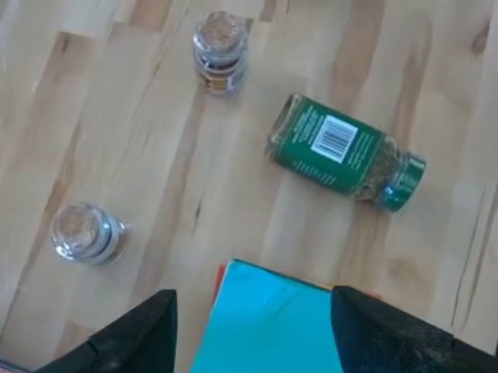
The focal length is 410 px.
Is the right half of the image free of the green-lidded spice jar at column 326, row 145?
no
In which direction, right or left, would the green-lidded spice jar travel across the frame if it were taken away from the middle?
right
